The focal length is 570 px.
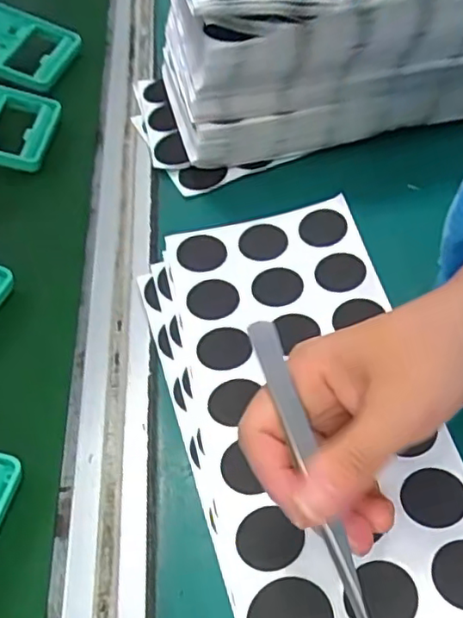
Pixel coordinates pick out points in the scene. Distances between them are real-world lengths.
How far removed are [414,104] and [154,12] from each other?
0.336 meters

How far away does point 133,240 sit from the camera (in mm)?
407

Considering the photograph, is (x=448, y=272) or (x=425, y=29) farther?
(x=425, y=29)

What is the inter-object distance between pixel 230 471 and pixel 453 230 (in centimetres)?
15.4

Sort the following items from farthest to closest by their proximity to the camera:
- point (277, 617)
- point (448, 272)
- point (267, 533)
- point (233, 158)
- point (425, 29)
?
point (233, 158) → point (425, 29) → point (448, 272) → point (267, 533) → point (277, 617)

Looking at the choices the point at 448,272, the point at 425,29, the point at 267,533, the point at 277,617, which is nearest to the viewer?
the point at 277,617

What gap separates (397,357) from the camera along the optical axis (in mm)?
205

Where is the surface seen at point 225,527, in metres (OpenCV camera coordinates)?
(-0.003, 0.097, 0.244)

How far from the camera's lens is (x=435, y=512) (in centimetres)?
23.0

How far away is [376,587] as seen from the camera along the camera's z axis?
21.1cm

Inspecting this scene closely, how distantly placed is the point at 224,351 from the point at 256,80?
17.2 cm

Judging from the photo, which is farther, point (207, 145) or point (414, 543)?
point (207, 145)

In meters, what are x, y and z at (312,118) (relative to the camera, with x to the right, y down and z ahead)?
(0.057, -0.120, 0.412)

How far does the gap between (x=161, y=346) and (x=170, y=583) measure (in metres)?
0.134

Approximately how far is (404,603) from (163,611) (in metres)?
0.100

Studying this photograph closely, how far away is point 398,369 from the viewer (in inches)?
8.00

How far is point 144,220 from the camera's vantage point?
0.416 m

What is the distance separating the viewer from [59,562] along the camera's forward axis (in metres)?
0.260

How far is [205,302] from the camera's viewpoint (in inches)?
13.31

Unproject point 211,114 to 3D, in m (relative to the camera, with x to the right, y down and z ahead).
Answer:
(-0.009, -0.115, 0.396)

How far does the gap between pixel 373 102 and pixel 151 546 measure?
31.6cm

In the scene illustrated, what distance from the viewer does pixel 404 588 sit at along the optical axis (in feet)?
0.687
